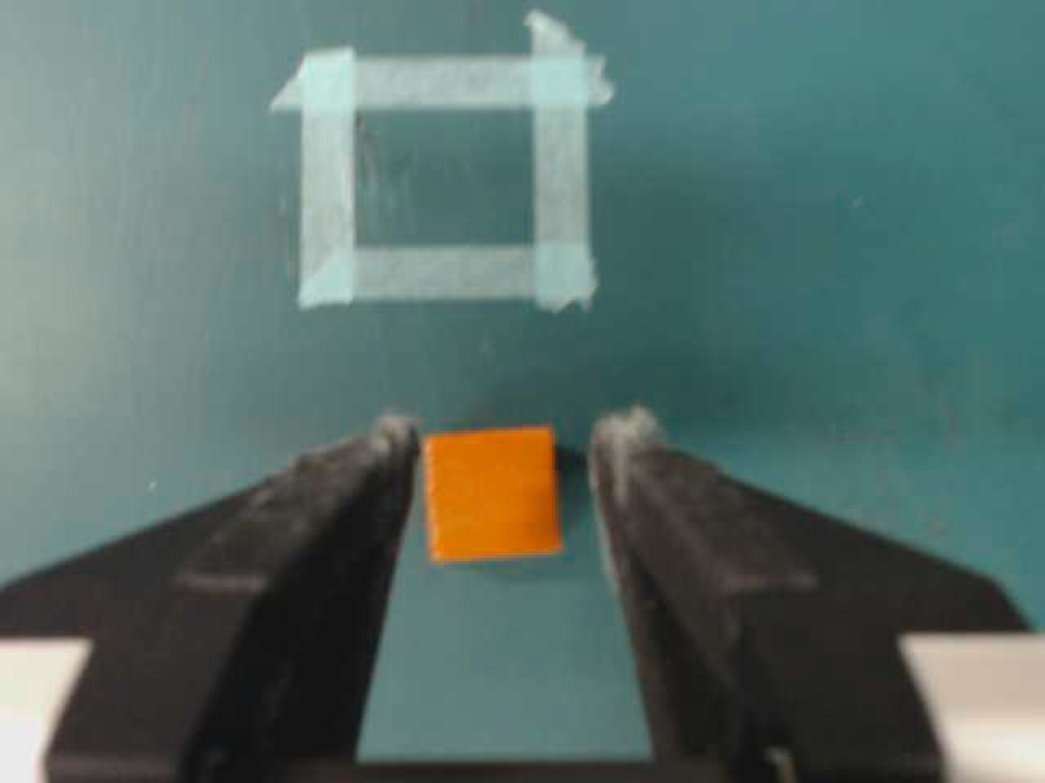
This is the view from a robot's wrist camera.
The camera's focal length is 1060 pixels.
The tape square at (436, 175) and the block at (492, 491) are 0.08 meters apart.
The tape square at (436, 175) lies at roughly 0.24 meters from the camera.
